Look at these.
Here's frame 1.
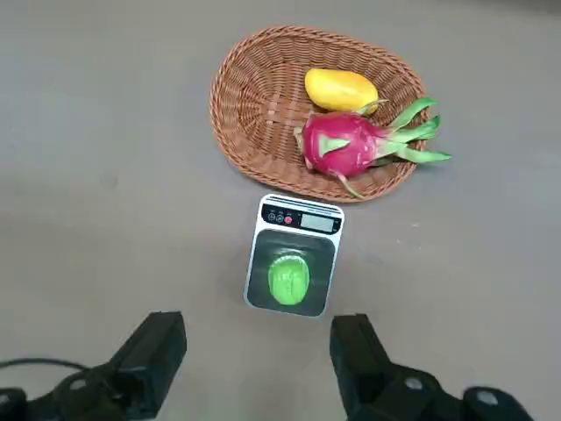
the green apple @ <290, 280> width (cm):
6.3
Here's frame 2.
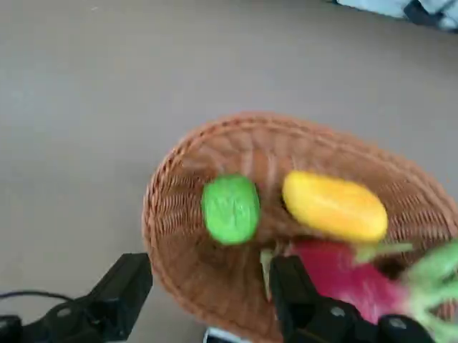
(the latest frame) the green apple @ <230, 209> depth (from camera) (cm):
28.3
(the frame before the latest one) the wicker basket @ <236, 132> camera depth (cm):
57.4
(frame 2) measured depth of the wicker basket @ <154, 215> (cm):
29.8
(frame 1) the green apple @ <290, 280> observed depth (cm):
51.7
